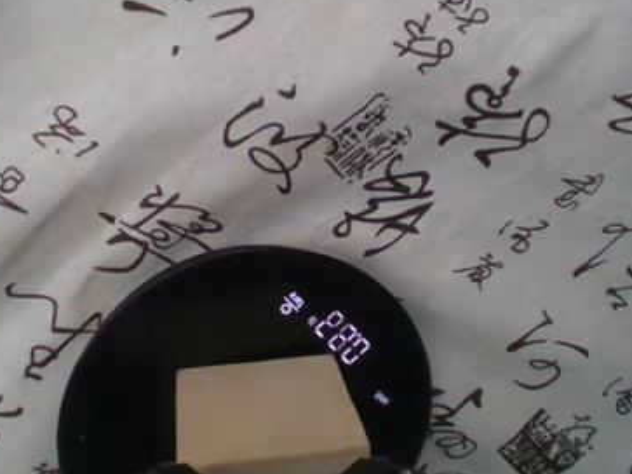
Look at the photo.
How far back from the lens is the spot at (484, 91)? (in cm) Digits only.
29.0
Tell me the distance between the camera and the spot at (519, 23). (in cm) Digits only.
28.4
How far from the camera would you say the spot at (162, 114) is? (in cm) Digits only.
26.5
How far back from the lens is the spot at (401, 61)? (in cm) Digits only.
27.8
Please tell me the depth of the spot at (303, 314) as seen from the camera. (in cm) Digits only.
28.7
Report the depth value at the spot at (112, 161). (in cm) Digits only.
26.5
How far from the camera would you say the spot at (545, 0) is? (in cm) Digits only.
28.4
